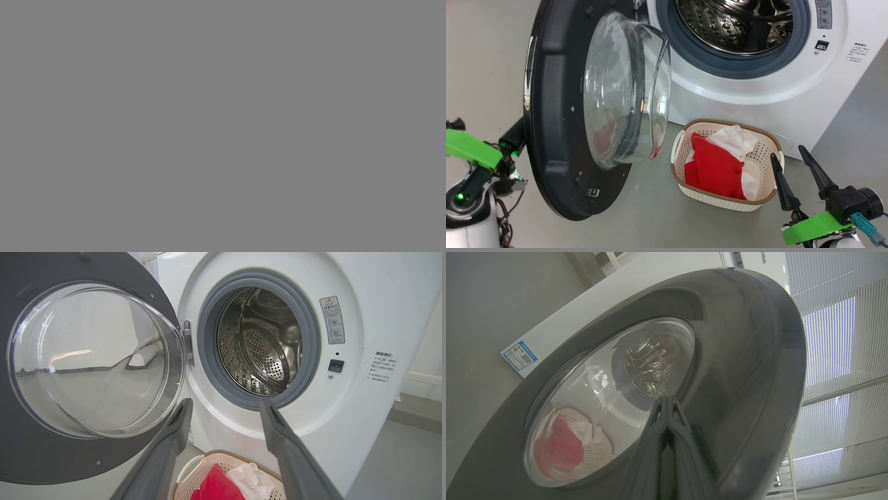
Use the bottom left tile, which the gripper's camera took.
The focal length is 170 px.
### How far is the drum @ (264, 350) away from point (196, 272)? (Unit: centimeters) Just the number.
37.1

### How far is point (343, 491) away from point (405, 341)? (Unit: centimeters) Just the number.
32.4

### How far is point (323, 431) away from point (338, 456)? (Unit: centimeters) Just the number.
6.1

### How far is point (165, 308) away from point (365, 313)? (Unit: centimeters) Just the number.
40.4

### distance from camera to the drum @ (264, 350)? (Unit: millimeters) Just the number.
668

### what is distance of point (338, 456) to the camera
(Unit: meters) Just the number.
0.343

